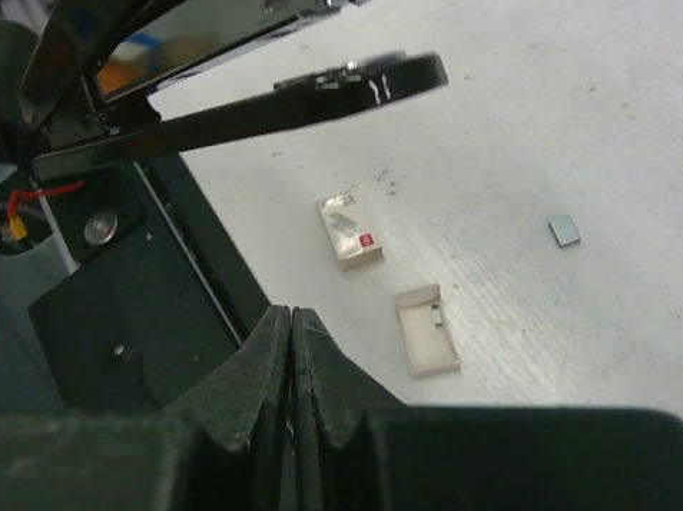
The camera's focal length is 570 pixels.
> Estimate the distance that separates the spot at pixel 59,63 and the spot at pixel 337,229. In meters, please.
I get 0.237 meters.
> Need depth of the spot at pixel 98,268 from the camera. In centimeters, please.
The depth is 43.5 centimeters.
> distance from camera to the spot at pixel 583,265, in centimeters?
It's about 35.2 centimeters away.
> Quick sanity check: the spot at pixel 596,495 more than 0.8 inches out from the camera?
yep
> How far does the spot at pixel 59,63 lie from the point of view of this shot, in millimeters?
The depth is 161 millimeters.
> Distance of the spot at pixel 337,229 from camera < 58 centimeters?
yep
